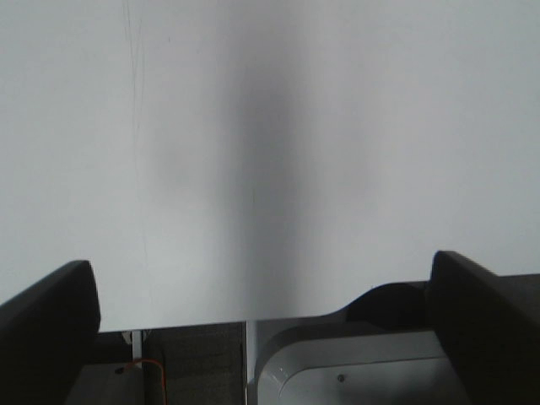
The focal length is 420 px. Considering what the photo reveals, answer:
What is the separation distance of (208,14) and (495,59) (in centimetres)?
22.2

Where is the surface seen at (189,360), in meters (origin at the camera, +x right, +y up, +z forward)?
(-0.220, -0.491, 1.167)

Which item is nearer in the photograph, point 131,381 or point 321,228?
point 321,228

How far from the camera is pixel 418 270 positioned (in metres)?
0.34

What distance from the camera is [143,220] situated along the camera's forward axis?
0.31 m

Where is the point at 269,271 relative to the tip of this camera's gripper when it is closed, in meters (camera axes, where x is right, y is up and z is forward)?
(0.001, -0.035, 0.199)

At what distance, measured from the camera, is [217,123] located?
308mm

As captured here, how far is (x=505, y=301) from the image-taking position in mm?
90

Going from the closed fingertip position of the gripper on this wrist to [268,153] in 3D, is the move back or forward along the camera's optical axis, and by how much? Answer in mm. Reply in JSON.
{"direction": "forward", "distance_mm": 193}

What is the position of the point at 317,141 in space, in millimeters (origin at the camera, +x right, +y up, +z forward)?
(38, 33, 317)

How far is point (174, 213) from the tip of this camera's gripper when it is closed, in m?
0.20

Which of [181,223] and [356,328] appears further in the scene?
[356,328]

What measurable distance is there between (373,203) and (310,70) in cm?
11.3

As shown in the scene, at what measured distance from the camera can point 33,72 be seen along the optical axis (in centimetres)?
29.2

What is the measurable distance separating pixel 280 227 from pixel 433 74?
16.6 cm

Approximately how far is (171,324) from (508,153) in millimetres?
295

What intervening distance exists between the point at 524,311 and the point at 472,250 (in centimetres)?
27.8

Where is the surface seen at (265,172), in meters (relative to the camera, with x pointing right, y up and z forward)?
(-0.002, 0.009, 0.314)

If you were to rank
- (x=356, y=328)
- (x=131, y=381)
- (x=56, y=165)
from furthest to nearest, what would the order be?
(x=131, y=381) > (x=356, y=328) > (x=56, y=165)

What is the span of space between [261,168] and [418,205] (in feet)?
0.42

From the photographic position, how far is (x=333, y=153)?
1.047 feet

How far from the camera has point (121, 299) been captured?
0.31 metres

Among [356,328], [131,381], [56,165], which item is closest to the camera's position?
[56,165]

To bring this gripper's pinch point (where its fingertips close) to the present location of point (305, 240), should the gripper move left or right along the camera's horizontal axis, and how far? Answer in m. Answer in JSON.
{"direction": "right", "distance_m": 0.028}

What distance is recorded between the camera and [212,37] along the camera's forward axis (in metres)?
0.30

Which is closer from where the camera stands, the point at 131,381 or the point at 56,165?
the point at 56,165

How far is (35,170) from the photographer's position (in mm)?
297
